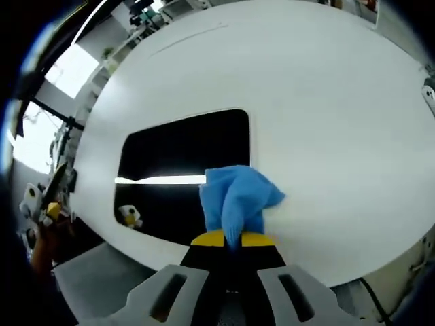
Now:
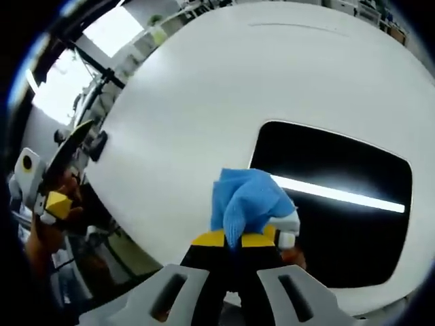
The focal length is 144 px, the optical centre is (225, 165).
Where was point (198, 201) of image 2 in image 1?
[107, 191]
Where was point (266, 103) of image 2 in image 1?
[130, 125]
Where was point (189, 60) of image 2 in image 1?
[111, 104]
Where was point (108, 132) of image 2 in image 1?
[77, 168]
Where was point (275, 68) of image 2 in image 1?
[142, 95]
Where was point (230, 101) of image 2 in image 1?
[119, 130]
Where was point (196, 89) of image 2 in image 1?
[109, 127]
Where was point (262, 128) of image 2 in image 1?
[125, 141]
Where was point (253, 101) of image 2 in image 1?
[127, 126]
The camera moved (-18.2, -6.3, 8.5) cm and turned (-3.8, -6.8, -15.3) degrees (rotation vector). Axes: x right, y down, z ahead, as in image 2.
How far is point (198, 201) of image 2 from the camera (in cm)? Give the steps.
In image 1: (107, 191)
Lens distortion: too large to triangulate
Depth by eye ≈ 15.6 cm
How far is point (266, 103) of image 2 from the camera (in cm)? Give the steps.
In image 1: (130, 125)
Lens distortion: too large to triangulate
Depth by eye ≈ 16.3 cm
